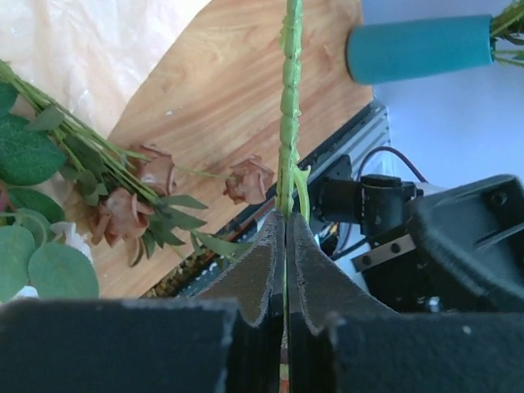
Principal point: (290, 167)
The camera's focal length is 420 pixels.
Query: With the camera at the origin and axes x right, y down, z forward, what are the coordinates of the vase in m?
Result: [0.199, -0.178, 0.623]
